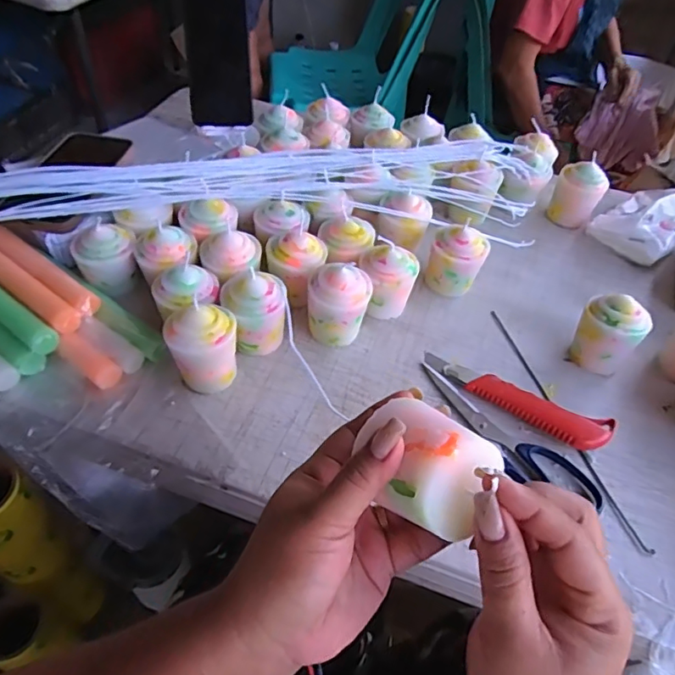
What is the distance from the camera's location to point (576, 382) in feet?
1.637

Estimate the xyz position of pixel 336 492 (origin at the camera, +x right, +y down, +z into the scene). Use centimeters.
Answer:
(-0.1, 7.0, 23.9)

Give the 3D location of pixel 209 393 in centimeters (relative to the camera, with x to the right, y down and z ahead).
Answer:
(-11.0, 4.9, 45.5)

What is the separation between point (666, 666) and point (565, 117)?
1.305 meters

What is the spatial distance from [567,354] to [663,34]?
1.784 meters

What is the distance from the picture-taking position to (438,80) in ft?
5.474

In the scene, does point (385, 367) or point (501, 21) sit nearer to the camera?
point (385, 367)

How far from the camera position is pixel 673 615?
367 millimetres

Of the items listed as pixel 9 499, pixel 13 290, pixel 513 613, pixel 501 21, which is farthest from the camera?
pixel 501 21

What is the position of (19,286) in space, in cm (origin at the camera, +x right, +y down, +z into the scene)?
(-28.7, -4.6, 47.5)

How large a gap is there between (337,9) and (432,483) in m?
2.210

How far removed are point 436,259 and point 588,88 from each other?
110.0cm

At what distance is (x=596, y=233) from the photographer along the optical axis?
2.130 ft

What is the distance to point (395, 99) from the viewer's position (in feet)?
4.523

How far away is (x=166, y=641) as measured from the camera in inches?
9.83

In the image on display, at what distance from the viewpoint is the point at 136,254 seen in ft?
1.617

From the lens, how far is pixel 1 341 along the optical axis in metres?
0.436

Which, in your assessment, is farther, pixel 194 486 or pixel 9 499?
pixel 9 499

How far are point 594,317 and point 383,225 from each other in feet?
0.744

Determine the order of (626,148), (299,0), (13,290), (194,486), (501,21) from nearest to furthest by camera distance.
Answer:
(194,486)
(13,290)
(501,21)
(626,148)
(299,0)

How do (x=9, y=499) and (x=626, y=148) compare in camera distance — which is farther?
(x=626, y=148)

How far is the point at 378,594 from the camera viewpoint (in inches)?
10.45

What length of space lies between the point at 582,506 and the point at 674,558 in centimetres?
22.4
